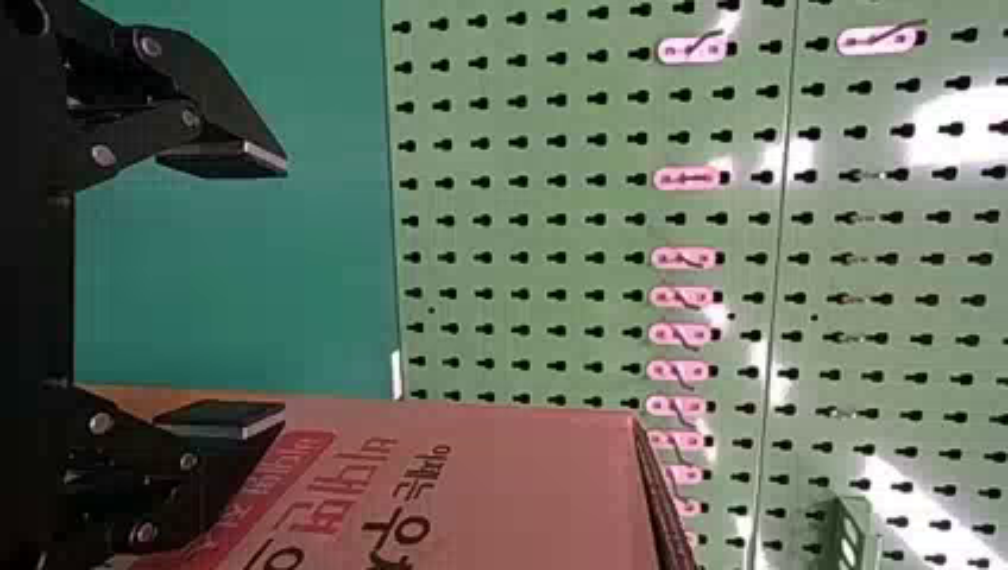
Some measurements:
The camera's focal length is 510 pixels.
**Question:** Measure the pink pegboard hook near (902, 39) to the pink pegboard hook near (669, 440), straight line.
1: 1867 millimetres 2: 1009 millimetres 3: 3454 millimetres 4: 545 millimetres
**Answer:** 4

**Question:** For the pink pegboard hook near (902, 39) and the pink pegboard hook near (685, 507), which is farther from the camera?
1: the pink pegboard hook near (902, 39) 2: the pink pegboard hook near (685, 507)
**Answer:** 2

